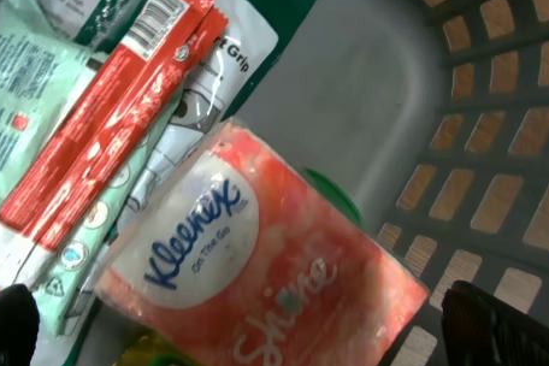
The lateral shift required before the jaws line up with the Kleenex pack is 0.7 cm right.
In the gripper frame, the vertical correction needed to align with the Kleenex pack is 0.9 cm up.
Relative to the camera, the Kleenex pack sits at a depth of 9.4 cm.
